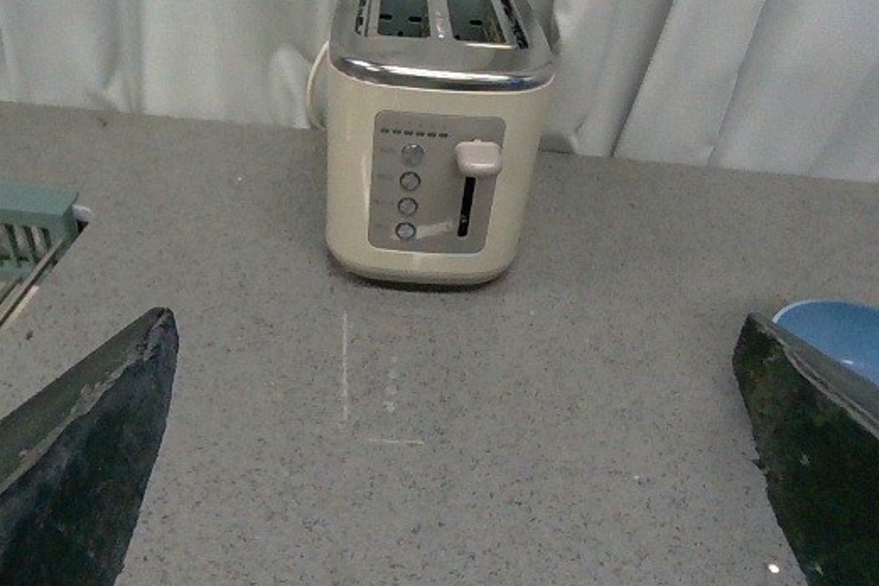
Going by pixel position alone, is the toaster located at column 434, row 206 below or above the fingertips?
above
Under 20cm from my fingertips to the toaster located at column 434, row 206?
no
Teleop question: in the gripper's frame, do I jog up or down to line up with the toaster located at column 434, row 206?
down
